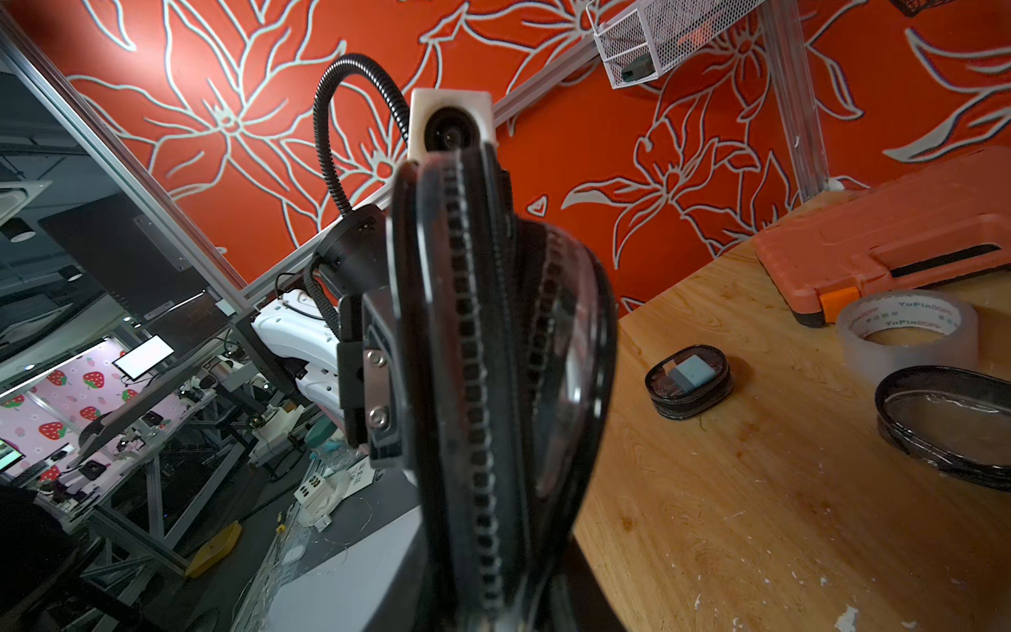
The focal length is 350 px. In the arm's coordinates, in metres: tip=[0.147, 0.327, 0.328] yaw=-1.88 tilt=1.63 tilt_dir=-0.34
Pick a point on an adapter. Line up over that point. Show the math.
Adapter: pixel (689, 381)
Going straight down, the gripper lands: below the image
Offset right in the image ≈ 0.131 m
Offset up in the image ≈ 0.314 m
Image right, in the arm's axes = (cos(yaw), sin(yaw)) = (cos(-1.88), sin(-1.88)) = (-0.304, -0.953)
Image up, in the arm's axes = (-sin(yaw), cos(yaw)) = (0.953, -0.304)
Move = offset right * image right + offset up * image up = 0.131 * (-0.304, -0.953) + 0.314 * (0.953, -0.304) = (0.259, -0.220) m
New position = tip + move = (0.147, 0.327) + (0.259, -0.220) = (0.406, 0.107) m
Distance to move = sqrt(0.259^2 + (-0.220)^2) = 0.340 m
Lined up before the move (within 0.02 m)? 0.340 >= 0.02, so no
